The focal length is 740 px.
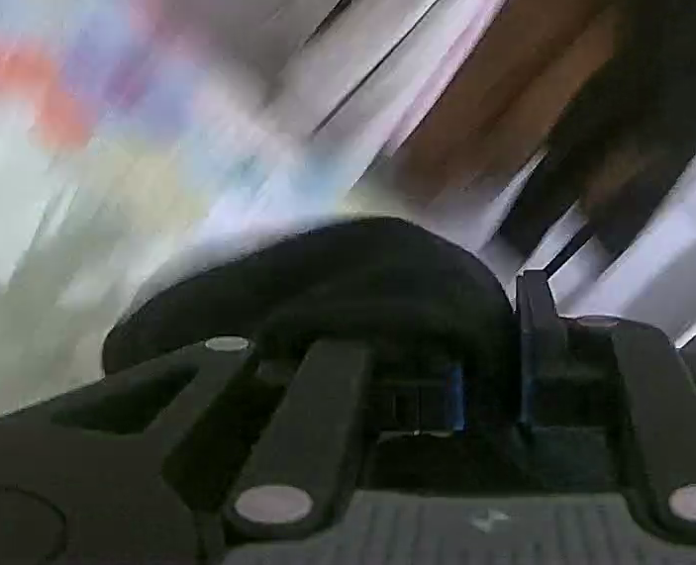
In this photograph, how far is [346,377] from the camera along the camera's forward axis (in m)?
0.09

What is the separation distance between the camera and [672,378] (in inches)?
3.35

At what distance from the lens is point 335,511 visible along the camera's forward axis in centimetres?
6.9

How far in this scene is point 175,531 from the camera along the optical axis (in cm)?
6.5

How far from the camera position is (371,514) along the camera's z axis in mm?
67

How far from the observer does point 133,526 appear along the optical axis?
0.07m

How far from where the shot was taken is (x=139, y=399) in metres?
0.09

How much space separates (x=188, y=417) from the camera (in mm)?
84

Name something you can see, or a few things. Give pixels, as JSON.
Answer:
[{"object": "clothes rack", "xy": [636, 59]}]

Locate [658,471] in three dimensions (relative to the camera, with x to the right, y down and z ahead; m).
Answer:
(0.029, 0.019, 0.067)

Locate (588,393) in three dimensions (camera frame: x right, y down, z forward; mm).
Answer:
(34, 17, 104)

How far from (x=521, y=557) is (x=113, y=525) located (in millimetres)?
37

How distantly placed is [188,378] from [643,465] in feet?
0.19
